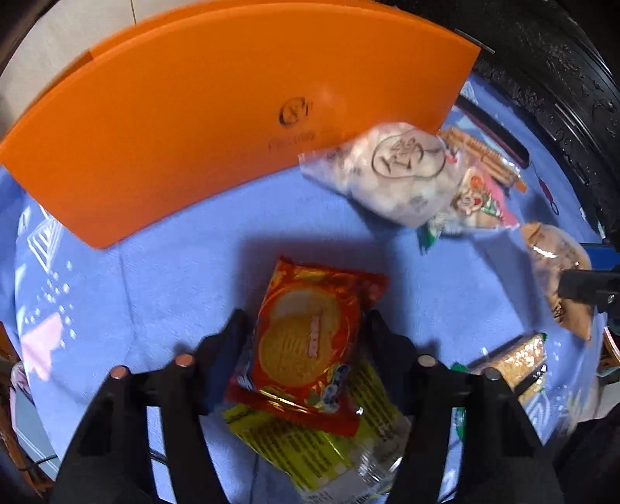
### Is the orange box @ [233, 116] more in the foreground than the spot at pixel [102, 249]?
Yes.

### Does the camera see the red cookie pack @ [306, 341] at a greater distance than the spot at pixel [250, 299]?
No.

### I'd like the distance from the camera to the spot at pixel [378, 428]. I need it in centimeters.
Somewhere near 9.0 cm.

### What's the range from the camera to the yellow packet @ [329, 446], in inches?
Maybe 3.2 in.

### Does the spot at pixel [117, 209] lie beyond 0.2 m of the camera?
No.

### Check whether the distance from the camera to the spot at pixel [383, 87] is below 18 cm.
Yes.

